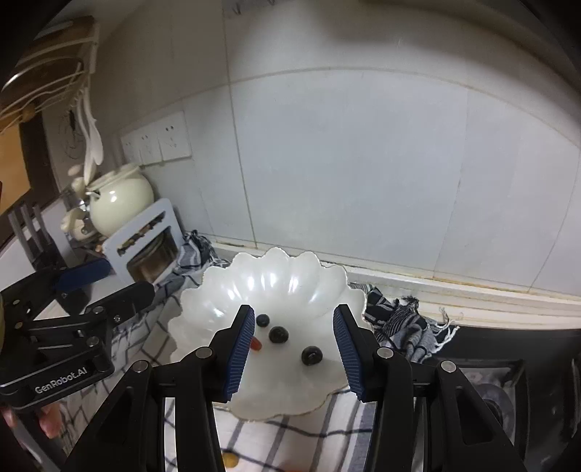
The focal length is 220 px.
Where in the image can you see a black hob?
(490, 381)

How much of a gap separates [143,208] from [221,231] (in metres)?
0.176

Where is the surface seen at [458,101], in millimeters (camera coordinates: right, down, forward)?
(201, -182, 171)

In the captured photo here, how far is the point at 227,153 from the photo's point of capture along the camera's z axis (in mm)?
336

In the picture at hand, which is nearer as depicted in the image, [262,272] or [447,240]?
[447,240]

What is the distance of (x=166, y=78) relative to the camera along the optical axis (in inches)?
10.59

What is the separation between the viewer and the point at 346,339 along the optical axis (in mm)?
93

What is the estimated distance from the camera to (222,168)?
35.7 centimetres

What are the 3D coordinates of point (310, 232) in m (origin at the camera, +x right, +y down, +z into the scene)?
(0.028, -0.029, 0.377)

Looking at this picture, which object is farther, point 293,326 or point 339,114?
point 293,326

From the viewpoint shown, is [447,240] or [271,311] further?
[271,311]

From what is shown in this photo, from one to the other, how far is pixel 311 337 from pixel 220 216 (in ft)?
0.939

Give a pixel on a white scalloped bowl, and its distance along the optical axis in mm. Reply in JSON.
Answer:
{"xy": [287, 283], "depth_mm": 388}

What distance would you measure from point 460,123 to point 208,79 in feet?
1.211

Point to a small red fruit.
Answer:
[257, 344]

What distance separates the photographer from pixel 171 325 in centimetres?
27.3

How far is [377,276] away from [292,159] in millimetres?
235

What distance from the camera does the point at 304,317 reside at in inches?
13.72

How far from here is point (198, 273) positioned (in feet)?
1.449

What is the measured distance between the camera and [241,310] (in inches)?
4.42
